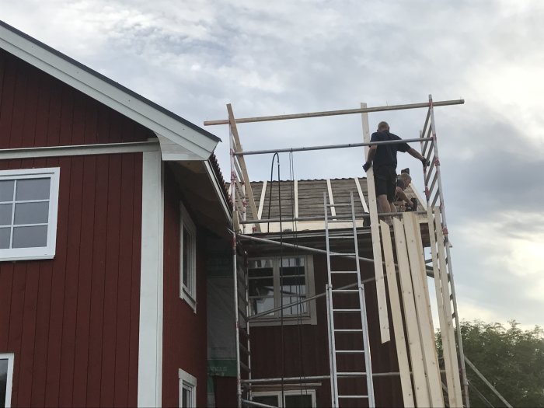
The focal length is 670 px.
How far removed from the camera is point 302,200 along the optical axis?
1386cm

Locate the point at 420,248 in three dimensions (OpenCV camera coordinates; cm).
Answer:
(227, 68, 1023)

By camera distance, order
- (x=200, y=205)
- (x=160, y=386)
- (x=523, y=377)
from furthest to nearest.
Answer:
(x=523, y=377), (x=200, y=205), (x=160, y=386)

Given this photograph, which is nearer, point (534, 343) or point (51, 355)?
point (51, 355)

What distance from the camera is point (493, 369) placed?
21.1 meters

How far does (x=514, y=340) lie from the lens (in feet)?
73.2

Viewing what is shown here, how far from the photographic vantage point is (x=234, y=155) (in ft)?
37.7

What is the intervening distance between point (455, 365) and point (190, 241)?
4.54 meters

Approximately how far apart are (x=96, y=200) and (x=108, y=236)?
20.5 inches

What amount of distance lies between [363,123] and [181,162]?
389 centimetres

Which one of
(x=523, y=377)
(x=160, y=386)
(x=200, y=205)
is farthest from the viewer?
(x=523, y=377)

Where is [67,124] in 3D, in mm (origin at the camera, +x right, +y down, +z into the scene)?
(-2788, -1079, 9102)

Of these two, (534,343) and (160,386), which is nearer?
(160,386)

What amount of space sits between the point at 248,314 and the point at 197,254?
1.39 meters

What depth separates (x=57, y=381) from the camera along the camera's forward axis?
8.07m

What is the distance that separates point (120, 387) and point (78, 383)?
0.53m

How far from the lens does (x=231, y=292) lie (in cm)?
1234

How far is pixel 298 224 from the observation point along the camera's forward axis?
41.2 feet

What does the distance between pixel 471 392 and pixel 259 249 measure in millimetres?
11142

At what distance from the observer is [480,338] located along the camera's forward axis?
22.5 metres

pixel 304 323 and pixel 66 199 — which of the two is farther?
pixel 304 323

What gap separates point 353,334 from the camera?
463 inches

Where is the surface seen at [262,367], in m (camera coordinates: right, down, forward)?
(-0.17, 2.89, 11.77)
